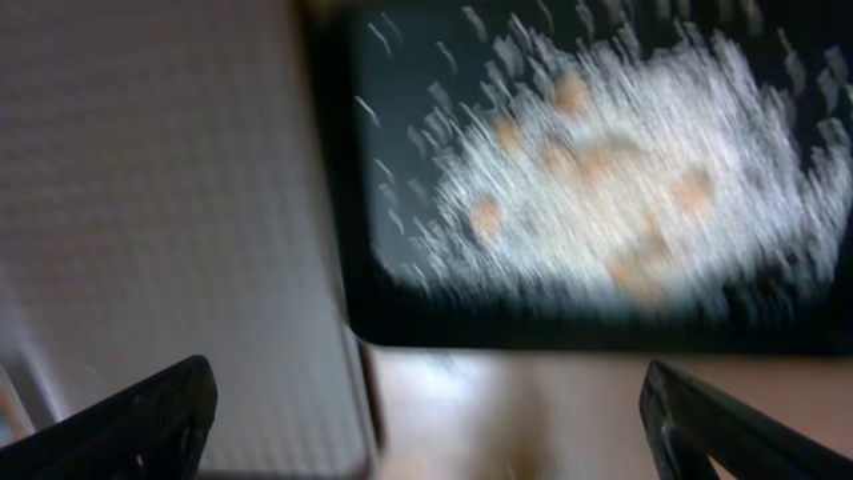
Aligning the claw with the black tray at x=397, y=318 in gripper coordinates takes 1.6 cm left and 8.6 cm down.
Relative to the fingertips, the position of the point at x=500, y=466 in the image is lower.
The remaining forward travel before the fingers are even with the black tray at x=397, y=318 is 15.2 cm.
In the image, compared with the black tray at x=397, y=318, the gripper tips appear lower.
